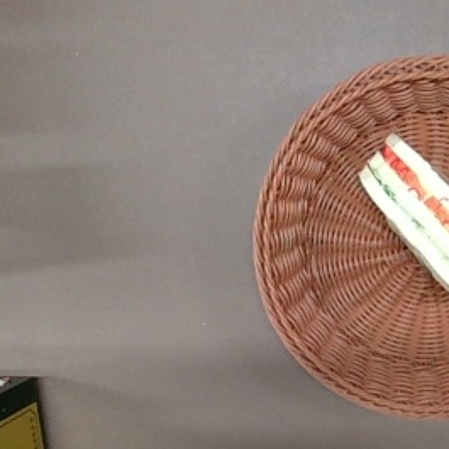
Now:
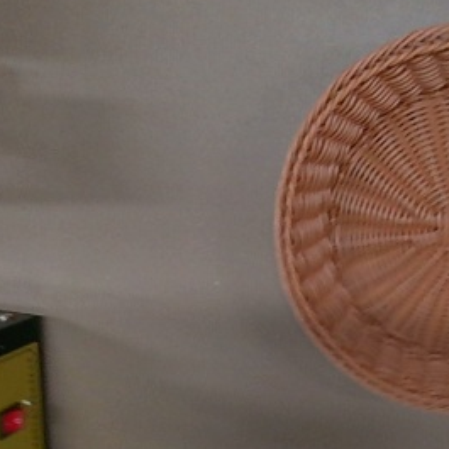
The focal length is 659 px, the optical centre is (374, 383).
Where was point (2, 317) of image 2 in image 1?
[1, 382]
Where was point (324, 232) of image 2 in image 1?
[301, 264]
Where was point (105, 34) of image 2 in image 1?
[74, 105]
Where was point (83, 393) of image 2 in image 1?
[86, 447]
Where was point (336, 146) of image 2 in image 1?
[303, 182]
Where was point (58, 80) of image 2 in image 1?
[33, 152]
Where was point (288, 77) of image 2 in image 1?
[251, 124]
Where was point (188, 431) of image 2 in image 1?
out of view
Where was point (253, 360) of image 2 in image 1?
[247, 393]
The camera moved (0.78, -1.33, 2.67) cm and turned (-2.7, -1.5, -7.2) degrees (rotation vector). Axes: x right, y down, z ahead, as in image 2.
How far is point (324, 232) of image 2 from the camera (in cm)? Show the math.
Match in image 1: (301, 264)
Lens distortion: small
Corrected for the turn = (301, 264) rotated by (2.7, 1.5, 7.2) degrees = (335, 225)
Shift in x = 335 - 324 = 11 px
Pixels from centre = 335 - 374 = -39 px
Depth = (focal length * move right - pixels from centre * move ahead) / shift = (659 * 0.78 - (-39) * 2.67) / 11 = (514.02 - (-104.13)) / 11 = 618.15 / 11 = 56.2 cm
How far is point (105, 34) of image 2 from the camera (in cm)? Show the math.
Match in image 1: (74, 105)
Lens distortion: small
Corrected for the turn = (74, 105) rotated by (2.7, 1.5, 7.2) degrees = (127, 36)
Shift in x = 127 - 105 = 22 px
Pixels from centre = 127 - 374 = -247 px
Depth = (focal length * move right - pixels from centre * move ahead) / shift = (659 * 0.78 - (-247) * 2.67) / 22 = (514.02 - (-659.49)) / 22 = 1173.51 / 22 = 53.3 cm
